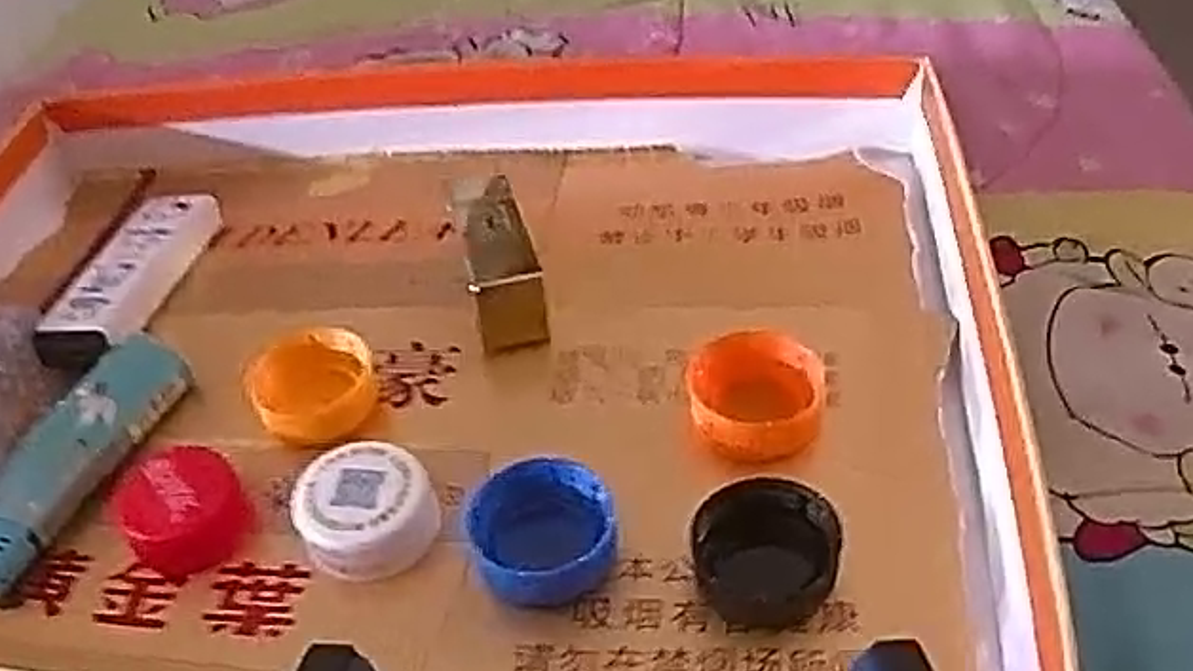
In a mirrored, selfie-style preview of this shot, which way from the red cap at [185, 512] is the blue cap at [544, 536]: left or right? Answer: left
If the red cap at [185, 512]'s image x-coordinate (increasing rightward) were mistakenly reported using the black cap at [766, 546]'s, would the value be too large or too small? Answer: too large
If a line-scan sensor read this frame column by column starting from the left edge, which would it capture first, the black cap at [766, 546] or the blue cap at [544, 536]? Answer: the blue cap
